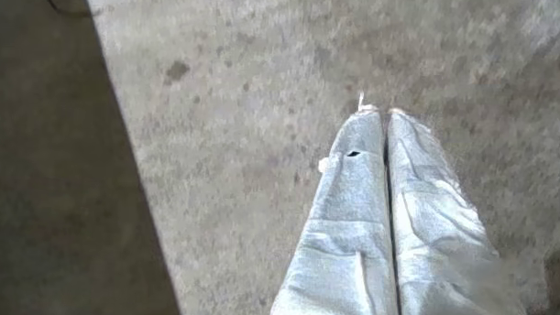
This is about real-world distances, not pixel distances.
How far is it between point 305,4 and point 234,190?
21.1cm

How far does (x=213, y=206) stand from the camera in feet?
2.006

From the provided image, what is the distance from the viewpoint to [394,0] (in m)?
0.622

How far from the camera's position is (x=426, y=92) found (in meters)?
0.607

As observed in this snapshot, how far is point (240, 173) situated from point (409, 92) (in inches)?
7.63

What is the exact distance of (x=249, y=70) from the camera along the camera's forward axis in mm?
626

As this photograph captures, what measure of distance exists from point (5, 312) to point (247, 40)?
1.213 feet

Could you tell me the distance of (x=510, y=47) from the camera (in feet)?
1.987

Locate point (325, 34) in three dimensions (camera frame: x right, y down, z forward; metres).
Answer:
(0.050, -0.130, 0.624)

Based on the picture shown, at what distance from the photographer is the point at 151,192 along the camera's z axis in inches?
24.33

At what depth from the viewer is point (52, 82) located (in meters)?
0.641

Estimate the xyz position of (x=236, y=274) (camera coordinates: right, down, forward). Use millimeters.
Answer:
(-43, 118, 601)

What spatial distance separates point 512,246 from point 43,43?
1.754 feet

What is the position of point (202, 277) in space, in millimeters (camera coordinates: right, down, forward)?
(-77, 122, 603)

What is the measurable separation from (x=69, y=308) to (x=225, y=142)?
0.228 metres

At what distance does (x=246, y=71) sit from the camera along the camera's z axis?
24.65 inches

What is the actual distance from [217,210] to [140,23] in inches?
8.52

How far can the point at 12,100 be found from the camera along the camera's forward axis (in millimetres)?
642
